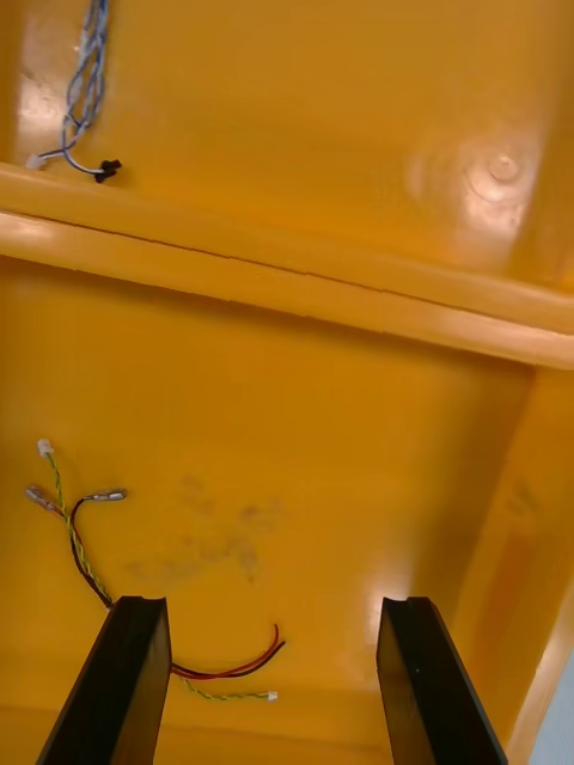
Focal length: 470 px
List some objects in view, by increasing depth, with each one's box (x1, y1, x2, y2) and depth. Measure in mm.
blue white twisted cable: [26, 0, 115, 179]; 210 mm
yellow plastic bin: [0, 0, 574, 765]; 241 mm

